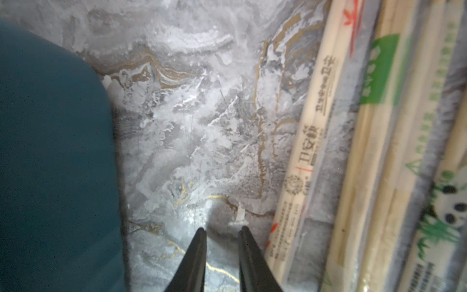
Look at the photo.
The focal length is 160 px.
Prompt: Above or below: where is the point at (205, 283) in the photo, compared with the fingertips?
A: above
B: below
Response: B

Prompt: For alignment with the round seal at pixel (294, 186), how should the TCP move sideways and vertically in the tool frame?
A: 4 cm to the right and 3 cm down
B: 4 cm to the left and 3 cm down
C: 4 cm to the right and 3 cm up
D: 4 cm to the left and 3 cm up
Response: C

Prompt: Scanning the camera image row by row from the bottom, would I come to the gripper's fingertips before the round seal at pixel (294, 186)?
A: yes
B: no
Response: A

